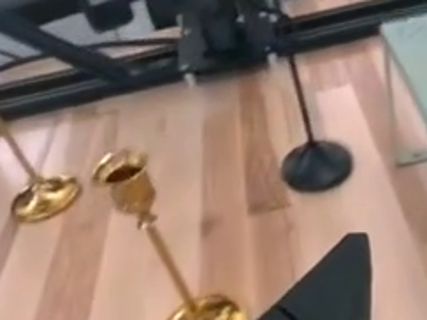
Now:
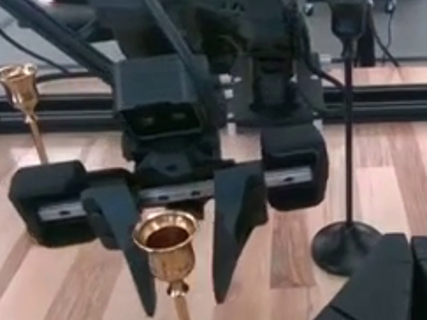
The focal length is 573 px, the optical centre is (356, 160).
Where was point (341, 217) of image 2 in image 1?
[304, 138]
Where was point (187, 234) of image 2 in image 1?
[140, 167]
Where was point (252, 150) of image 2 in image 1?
[212, 95]
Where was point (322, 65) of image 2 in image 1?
[268, 2]
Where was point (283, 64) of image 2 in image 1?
[227, 5]
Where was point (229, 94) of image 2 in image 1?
[181, 46]
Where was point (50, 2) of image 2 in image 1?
out of view
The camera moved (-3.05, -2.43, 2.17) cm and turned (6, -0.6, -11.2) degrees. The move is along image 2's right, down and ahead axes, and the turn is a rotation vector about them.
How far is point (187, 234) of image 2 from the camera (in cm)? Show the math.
Same point in image 1: (140, 167)
Lens distortion: small
Without the rotation = (140, 167) rotated by (-6, 0.6, 11.2) degrees = (143, 185)
Disparity in y = 185 − 234 = -49 px
Pixels from centre = 185 − 160 = 25 px
Depth = (focal length × move down − pixels from centre × move ahead) / disparity = (573 × (-2.43) − 25 × 2.17) / (-49) = (-1392.39 − 54.25) / (-49) = -1446.64 / (-49) = 29.5 cm
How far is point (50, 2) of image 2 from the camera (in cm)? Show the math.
Same point in image 1: out of view, so can't triangulate
Depth by eye ≈ 90.1 cm
